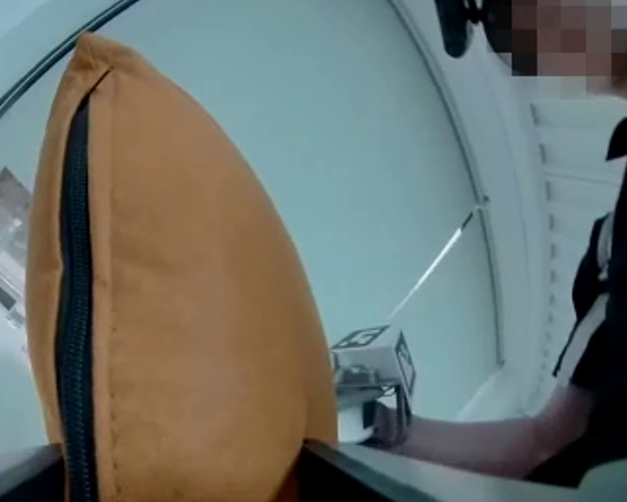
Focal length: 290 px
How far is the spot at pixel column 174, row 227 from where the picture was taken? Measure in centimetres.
About 6.7 cm

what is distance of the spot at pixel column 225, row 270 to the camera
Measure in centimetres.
About 7.5 cm

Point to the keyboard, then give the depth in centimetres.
Keyboard not visible

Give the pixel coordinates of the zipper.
column 77, row 389

